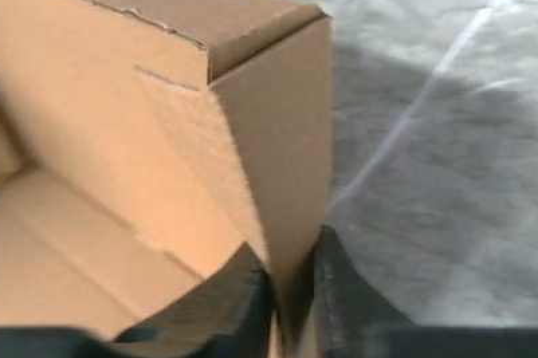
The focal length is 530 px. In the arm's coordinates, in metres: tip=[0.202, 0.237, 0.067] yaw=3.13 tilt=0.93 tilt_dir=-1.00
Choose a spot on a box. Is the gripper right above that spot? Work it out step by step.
Box: at (144, 129)
Spot straight below the gripper: (391, 207)
Gap right in the image ≈ -0.049 m
Gap up in the image ≈ 0.029 m
Image right, in the arm's axes = (cos(yaw), sin(yaw)) = (cos(3.13), sin(3.13)) = (-1.000, 0.012)
Image up, in the arm's axes = (-sin(yaw), cos(yaw)) = (-0.012, -1.000)
Move = gap right × image right + gap up × image up = -0.049 × (-1.000, 0.012) + 0.029 × (-0.012, -1.000) = (0.049, -0.030) m
Goal = tip + move = (0.202, 0.237) + (0.049, -0.030) = (0.251, 0.207) m
Distance to move = √(0.049² + (-0.030)²) = 0.057 m
Lined up (within 0.02 m)? 0.057 ≥ 0.02, so no
